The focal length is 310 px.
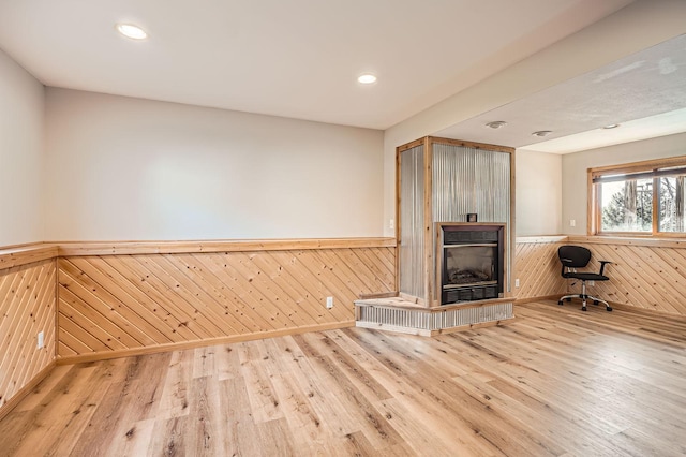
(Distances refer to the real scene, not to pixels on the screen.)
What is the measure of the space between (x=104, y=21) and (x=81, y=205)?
194 cm

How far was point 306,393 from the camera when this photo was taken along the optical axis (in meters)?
2.46

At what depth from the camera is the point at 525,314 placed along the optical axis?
15.0ft

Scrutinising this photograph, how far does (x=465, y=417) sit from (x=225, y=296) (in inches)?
103

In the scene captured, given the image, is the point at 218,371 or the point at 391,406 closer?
the point at 391,406

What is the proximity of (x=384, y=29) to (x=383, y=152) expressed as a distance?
2.49 m

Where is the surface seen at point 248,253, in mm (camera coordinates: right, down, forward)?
(-1095, 291, 3602)

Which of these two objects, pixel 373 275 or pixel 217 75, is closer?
pixel 217 75

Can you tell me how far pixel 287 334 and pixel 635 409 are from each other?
10.3 feet

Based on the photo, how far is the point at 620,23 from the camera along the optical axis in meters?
1.96

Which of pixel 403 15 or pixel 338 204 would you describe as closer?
pixel 403 15

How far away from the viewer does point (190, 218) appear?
3.62m

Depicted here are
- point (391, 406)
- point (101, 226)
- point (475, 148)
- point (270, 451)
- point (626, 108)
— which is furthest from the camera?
point (475, 148)

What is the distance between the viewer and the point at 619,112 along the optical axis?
9.45ft

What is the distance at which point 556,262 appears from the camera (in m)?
5.55

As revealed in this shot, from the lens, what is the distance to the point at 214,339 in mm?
3465

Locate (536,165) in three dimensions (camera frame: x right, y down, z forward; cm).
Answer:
(350, -113, 564)

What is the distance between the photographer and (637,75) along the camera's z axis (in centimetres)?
218

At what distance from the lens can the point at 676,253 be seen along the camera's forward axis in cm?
434

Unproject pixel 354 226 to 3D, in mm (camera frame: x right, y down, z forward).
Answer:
(161, -23, 4453)

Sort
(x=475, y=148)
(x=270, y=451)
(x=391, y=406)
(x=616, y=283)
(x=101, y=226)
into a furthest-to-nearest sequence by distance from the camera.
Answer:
(x=616, y=283), (x=475, y=148), (x=101, y=226), (x=391, y=406), (x=270, y=451)

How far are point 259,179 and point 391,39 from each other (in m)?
2.29

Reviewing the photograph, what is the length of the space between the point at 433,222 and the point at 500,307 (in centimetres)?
154
